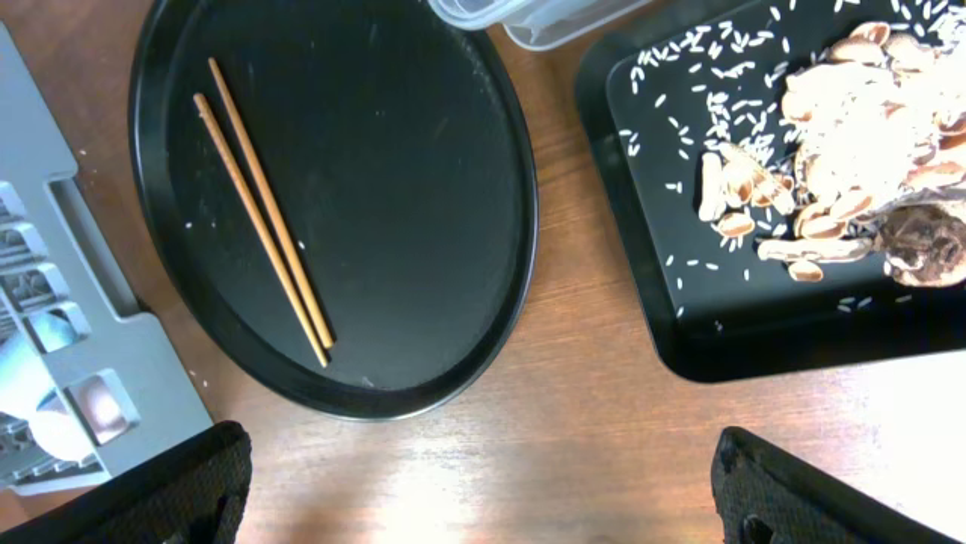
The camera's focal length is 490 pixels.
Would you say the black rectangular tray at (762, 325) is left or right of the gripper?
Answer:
Right for the black rectangular tray at (762, 325).
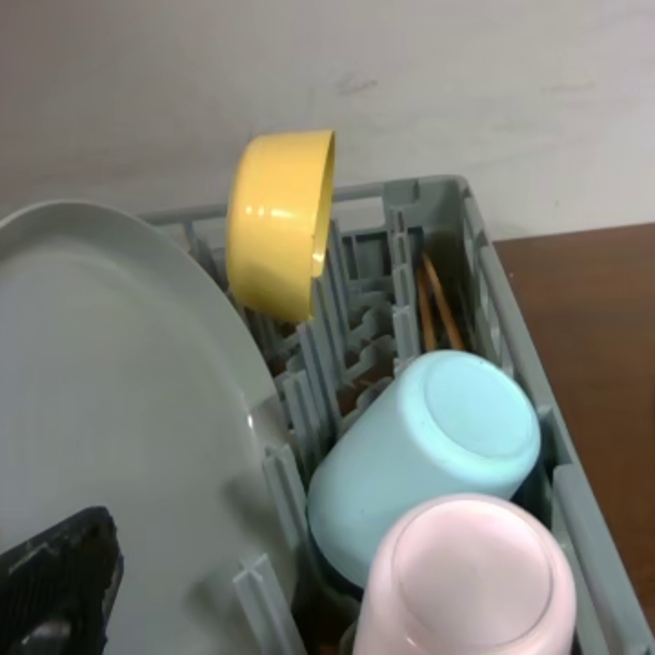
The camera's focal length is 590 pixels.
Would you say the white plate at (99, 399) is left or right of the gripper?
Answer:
Left for the white plate at (99, 399).
